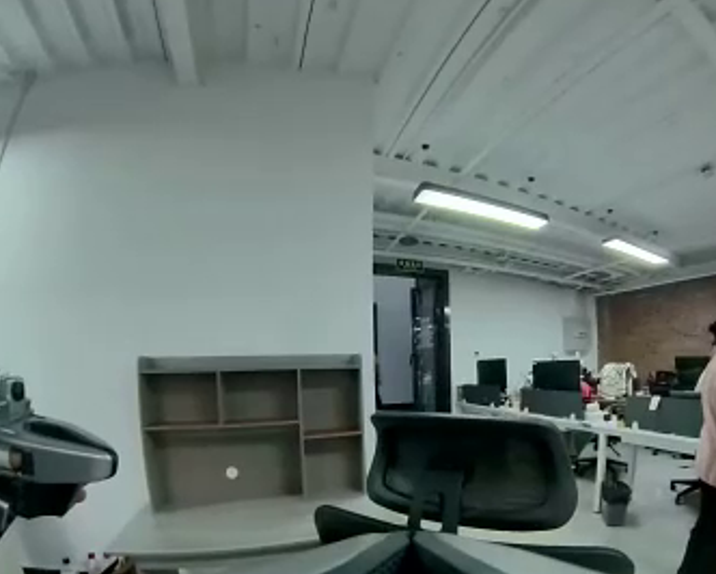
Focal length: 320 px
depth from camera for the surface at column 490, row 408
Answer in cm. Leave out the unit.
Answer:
363
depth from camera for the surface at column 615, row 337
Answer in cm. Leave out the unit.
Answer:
446
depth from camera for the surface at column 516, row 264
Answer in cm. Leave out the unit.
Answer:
490
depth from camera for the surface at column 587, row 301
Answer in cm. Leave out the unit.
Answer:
525
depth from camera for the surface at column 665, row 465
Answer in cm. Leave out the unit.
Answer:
238
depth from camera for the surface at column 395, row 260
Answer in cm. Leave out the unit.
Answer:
459
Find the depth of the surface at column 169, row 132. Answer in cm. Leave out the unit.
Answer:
158
